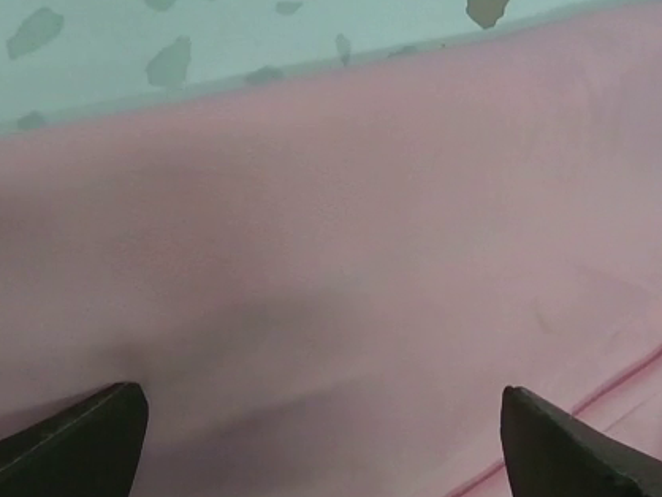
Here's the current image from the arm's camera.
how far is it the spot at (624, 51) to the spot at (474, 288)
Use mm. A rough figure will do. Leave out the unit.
122
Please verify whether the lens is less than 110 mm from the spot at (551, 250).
No.
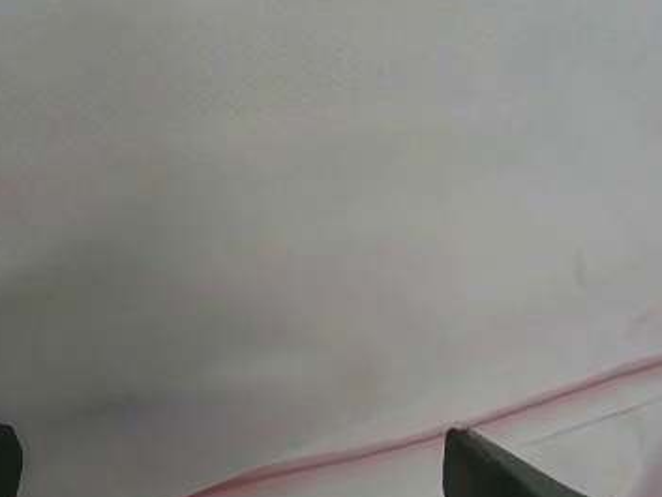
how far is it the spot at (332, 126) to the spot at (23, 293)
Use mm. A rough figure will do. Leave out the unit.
84
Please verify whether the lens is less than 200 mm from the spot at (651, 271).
No.
